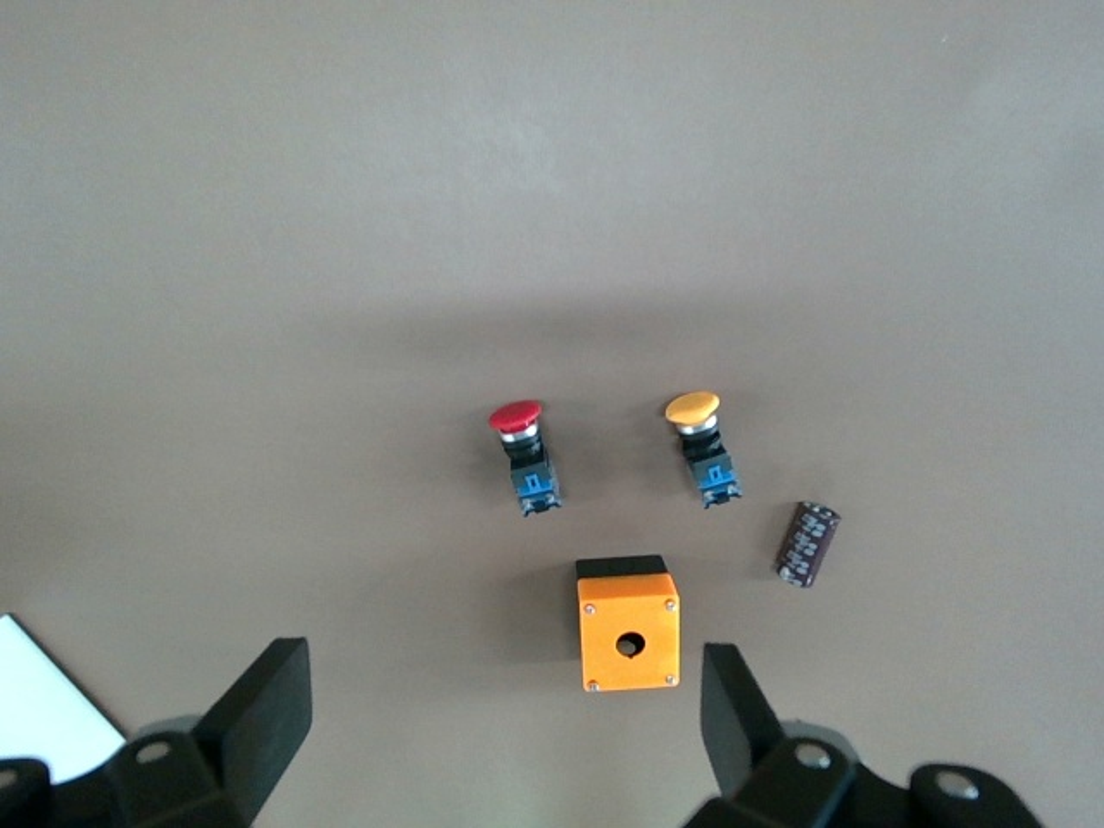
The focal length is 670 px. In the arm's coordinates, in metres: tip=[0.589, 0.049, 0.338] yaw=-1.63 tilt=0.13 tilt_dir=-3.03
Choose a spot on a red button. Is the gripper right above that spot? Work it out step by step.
Red button: pixel (520, 414)
Spot straight below the gripper: (526, 385)
Gap right in the picture ≈ -0.004 m
Gap up in the picture ≈ -0.016 m
Picture right, in the arm's axes = (cos(yaw), sin(yaw)) = (cos(-1.63), sin(-1.63)) = (-0.059, -0.998)
Picture up, in the arm's axes = (-sin(yaw), cos(yaw)) = (0.998, -0.059)
Move = gap right × picture right + gap up × picture up = -0.004 × (-0.059, -0.998) + (-0.016) × (0.998, -0.059) = (-0.016, 0.005) m
Goal = tip + move = (0.589, 0.049) + (-0.016, 0.005) = (0.573, 0.054) m
Distance to move = √((-0.016)² + 0.005²) = 0.017 m
Lined up (within 0.02 m)? 0.017 < 0.02, so yes
